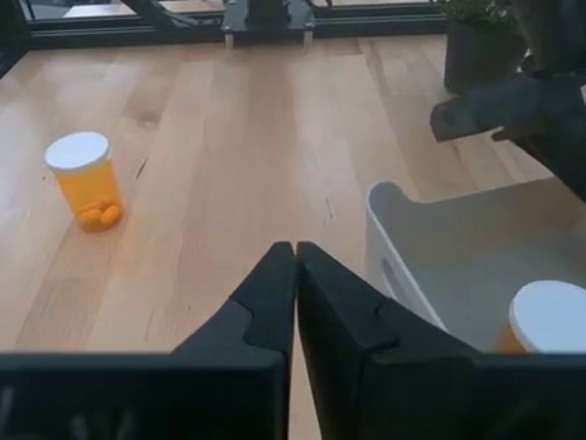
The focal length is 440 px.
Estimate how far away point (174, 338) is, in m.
0.268
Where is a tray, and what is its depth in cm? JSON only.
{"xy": [460, 249], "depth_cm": 30.4}
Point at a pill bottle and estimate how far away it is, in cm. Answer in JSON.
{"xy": [80, 152], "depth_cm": 31.5}
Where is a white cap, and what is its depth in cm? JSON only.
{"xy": [564, 322], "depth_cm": 18.7}
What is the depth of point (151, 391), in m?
0.033
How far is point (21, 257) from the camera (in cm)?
32.5
